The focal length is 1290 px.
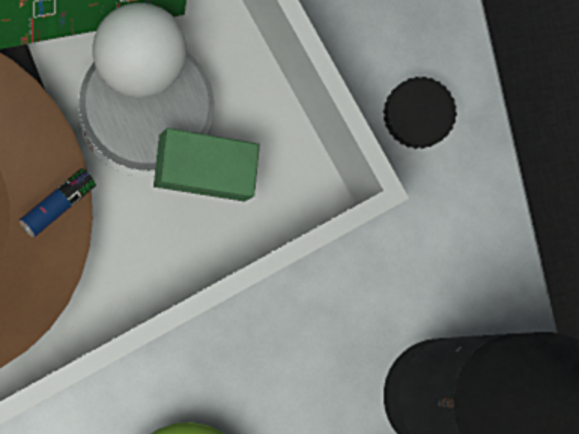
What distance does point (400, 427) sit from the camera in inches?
32.31

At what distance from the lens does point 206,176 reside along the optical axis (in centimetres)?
77.9

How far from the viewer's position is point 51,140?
2.570ft

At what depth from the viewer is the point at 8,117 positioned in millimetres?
780

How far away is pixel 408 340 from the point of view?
853 mm

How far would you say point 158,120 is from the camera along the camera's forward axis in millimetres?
801

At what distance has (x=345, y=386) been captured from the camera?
2.762 feet
